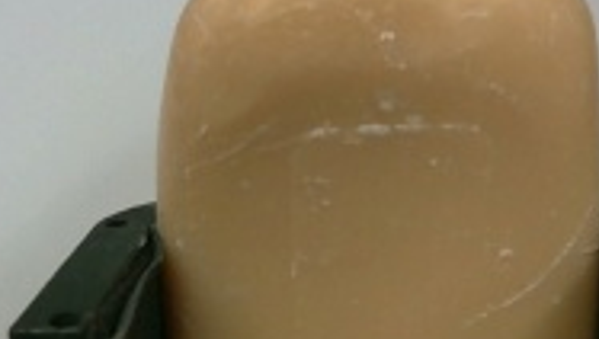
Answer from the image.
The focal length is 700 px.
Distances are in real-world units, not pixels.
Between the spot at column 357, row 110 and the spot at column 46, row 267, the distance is 7.4 inches.
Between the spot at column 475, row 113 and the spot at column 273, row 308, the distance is 1.2 inches.
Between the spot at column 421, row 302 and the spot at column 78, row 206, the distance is 7.7 inches.
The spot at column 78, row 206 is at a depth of 9.8 inches.
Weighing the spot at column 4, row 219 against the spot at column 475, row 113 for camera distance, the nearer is the spot at column 475, row 113.
